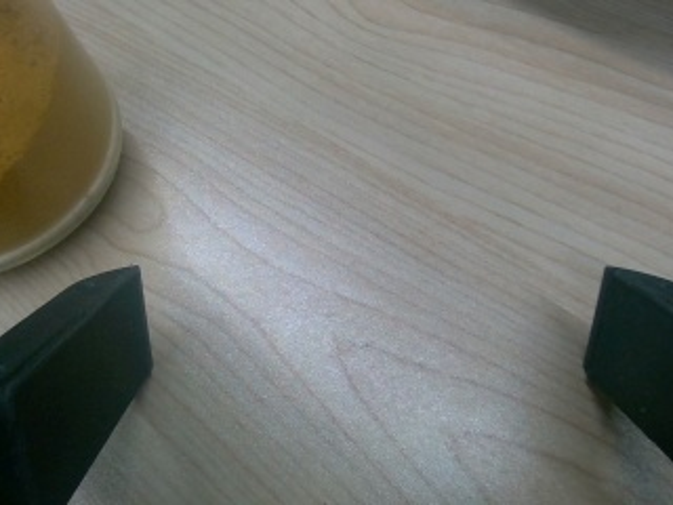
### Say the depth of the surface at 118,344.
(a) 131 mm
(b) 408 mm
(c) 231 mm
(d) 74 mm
d

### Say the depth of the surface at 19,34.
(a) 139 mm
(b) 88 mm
b

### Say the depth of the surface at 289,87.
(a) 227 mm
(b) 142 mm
b

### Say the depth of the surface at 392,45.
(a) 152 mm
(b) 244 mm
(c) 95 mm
a

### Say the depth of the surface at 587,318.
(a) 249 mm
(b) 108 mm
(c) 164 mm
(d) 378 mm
b

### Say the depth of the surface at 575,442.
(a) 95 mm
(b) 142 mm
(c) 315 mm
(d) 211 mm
a

